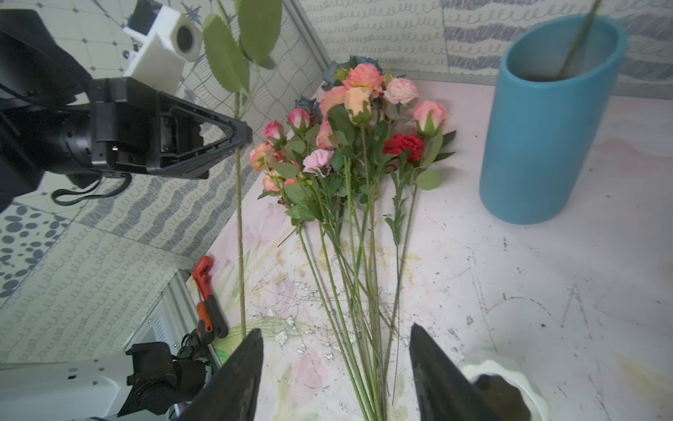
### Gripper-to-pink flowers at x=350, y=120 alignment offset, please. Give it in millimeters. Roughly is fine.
right 27 mm / up 27 mm

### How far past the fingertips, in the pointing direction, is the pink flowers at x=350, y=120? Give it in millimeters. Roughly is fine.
378 mm

